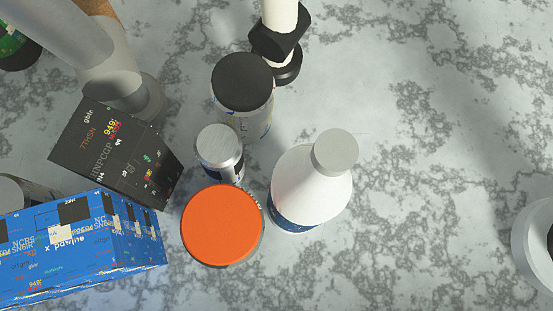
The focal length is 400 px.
Based on this photo, what's the distance between the spot at pixel 245,71 and the bottle near 312,182 (centimeters)? 19.4 cm.
Based on this photo, what's the distance between the box near 118,153 and the jar near 244,94 (centimeters)? 15.0 cm.
Based on this photo, what's the distance between the spot at pixel 231,158 and the spot at pixel 138,47 (centimeters)? 28.7 cm.
Based on this photo, what's the distance between the spot at pixel 186,239 and the spot at pixel 149,174 (centimeters)? 8.6 cm.
Based on this photo, what's the distance between the spot at pixel 243,259 and the spot at pixel 381,258 (centimeters)? 22.4 cm.
Checking: how far is the bottle near 312,182 from my camera right now (centimeters)? 30.9 cm.
So how far away from us is the box near 118,153 in this picture (centimeters)? 36.5 cm.
How much distance separates the camera from the jar near 244,94 (centimeters)? 44.5 cm.
